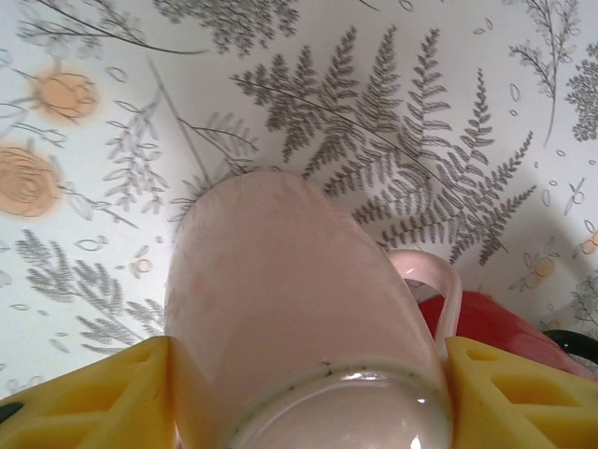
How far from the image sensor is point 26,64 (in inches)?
5.18

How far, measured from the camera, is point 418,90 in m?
0.163

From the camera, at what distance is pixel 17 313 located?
15.5 cm

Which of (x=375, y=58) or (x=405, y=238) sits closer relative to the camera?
(x=375, y=58)

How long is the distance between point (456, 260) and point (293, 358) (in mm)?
151

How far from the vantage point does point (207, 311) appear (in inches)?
3.25

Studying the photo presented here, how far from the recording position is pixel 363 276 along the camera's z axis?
0.087 meters

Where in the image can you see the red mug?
(486,322)

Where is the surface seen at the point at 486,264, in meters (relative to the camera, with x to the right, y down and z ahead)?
(0.100, 0.021, 0.196)

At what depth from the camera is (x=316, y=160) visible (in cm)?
16.2

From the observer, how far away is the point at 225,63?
0.474 ft

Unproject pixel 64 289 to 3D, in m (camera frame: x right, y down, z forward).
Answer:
(-0.103, 0.028, 0.156)

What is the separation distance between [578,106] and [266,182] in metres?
0.163

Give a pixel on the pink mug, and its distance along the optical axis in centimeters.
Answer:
(281, 308), 7.4 centimeters

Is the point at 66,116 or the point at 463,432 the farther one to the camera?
the point at 66,116

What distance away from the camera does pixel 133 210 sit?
0.153m

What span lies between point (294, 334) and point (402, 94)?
0.428 ft

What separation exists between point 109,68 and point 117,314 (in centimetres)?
10.4

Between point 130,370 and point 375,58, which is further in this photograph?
point 375,58
